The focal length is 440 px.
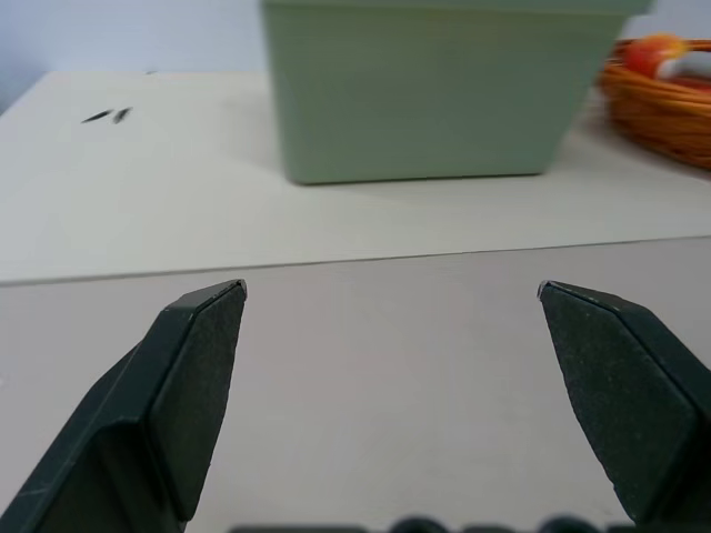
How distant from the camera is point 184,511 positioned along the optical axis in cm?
6.8

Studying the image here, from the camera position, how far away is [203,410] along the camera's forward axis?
7.5 centimetres

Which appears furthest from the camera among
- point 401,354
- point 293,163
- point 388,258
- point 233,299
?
point 293,163

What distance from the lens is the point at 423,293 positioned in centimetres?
26.2

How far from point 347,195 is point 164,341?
28.9 cm

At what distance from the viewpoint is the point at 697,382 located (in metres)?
0.062

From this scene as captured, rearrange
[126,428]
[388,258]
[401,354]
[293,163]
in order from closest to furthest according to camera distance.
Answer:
[126,428]
[401,354]
[388,258]
[293,163]

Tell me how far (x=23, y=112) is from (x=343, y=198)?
1.154 feet

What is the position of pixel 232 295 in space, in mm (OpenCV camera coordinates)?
(-26, 6, 95)

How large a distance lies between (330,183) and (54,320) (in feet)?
0.703

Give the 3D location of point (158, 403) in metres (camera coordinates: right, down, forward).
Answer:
(-0.027, 0.019, 0.060)

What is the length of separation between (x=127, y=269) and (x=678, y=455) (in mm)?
274

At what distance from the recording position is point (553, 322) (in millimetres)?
91

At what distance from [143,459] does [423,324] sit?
0.191m

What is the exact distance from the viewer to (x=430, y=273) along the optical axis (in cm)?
27.7

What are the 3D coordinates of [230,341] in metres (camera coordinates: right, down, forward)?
(-0.026, 0.015, 0.092)

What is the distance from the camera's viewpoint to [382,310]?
248 millimetres

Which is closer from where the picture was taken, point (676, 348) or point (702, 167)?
point (676, 348)

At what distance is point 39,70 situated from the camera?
52.0 centimetres

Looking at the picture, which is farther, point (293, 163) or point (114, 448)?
point (293, 163)

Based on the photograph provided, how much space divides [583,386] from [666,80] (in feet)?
1.740

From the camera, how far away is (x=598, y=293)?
8.6cm

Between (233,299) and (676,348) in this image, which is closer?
(676,348)
